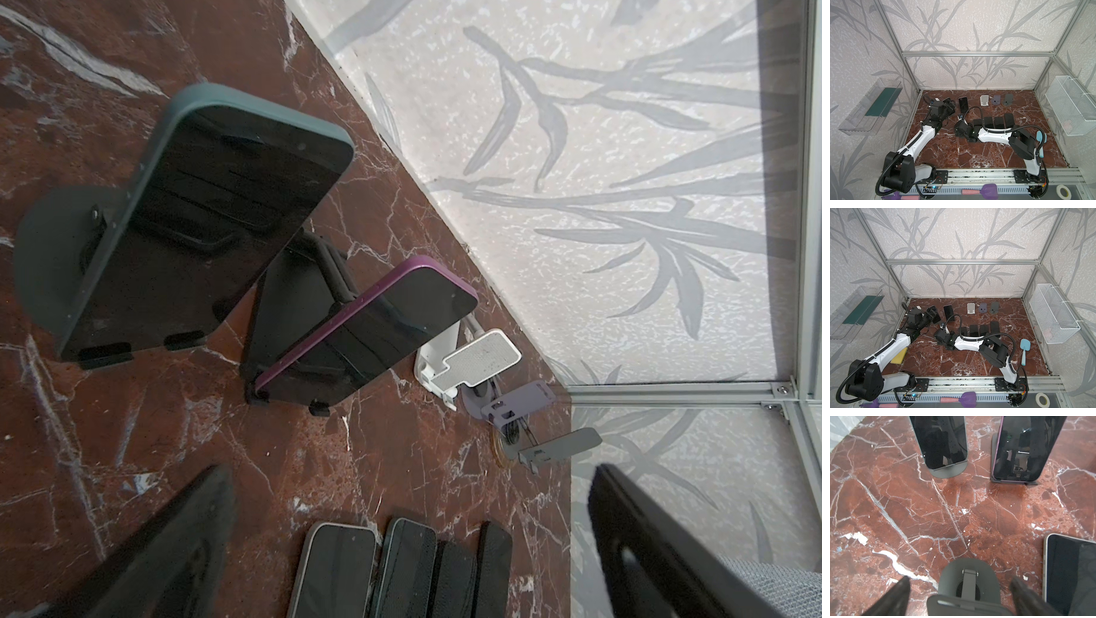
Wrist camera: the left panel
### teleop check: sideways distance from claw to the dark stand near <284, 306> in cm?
9.4 to the left

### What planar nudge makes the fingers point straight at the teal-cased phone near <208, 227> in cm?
7.5 to the left, 3.0 up

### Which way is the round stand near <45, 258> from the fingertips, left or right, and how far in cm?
18.4 to the left

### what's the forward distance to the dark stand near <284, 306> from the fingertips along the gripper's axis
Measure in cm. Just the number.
20.0

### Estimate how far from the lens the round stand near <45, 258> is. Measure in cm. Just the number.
20.3

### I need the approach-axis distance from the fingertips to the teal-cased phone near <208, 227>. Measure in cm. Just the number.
8.0

